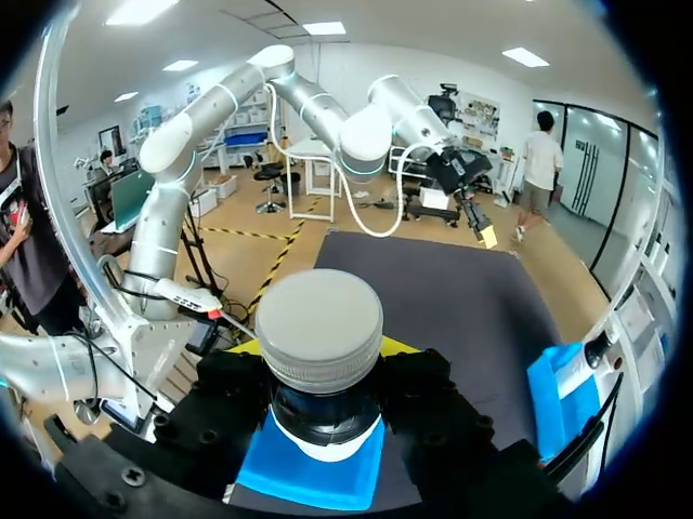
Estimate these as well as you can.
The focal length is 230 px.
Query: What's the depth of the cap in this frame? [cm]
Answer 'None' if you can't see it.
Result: About 7.1 centimeters.
